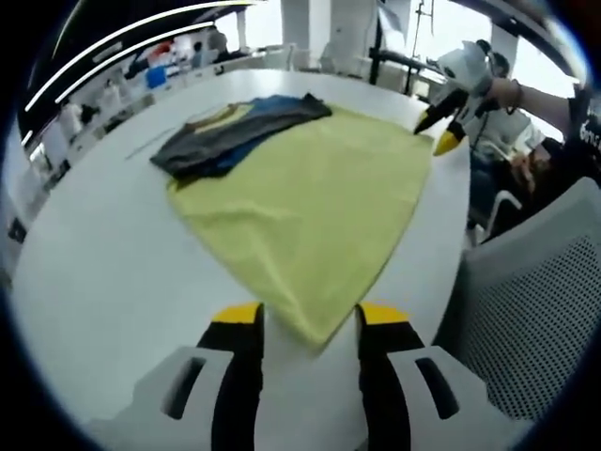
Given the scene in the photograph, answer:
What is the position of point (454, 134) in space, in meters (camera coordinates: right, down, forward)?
(0.233, -0.139, 0.234)

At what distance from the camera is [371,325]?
3.19 inches

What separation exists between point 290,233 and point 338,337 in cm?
9.4

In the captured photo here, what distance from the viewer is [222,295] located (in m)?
0.136

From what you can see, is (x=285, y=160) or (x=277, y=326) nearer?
(x=277, y=326)

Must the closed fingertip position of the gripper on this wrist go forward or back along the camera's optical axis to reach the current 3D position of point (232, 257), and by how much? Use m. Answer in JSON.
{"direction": "forward", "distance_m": 0.032}

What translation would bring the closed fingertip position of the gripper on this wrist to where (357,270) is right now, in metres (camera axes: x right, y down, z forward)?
(0.041, -0.013, 0.026)

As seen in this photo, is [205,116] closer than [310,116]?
No

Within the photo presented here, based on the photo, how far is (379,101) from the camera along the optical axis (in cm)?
42.6

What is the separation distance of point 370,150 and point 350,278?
7.45 inches

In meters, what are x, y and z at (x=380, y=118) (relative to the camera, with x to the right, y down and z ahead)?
(0.142, -0.202, 0.337)

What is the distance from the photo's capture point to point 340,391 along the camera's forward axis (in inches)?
3.70

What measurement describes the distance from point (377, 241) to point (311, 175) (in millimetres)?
104

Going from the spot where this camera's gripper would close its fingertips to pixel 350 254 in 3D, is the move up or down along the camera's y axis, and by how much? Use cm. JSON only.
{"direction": "up", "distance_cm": 2.4}

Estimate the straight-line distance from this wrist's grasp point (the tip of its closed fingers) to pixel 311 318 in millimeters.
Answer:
17

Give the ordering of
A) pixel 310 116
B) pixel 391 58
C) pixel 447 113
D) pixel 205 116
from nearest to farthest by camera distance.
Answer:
pixel 447 113 < pixel 310 116 < pixel 205 116 < pixel 391 58

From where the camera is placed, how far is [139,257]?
0.492 ft

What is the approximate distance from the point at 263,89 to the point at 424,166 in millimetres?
487

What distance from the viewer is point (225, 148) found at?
0.246m

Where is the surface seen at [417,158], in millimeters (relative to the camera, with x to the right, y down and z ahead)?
(162, -94, 255)

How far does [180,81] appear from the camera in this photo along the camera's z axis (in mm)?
1436

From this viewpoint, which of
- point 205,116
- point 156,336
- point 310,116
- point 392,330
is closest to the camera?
point 392,330

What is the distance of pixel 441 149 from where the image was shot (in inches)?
9.98

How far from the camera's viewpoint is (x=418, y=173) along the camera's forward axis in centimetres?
23.2

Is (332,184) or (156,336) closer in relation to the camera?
(156,336)

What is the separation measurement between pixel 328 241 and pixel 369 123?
26.3cm

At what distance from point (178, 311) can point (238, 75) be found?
0.988m
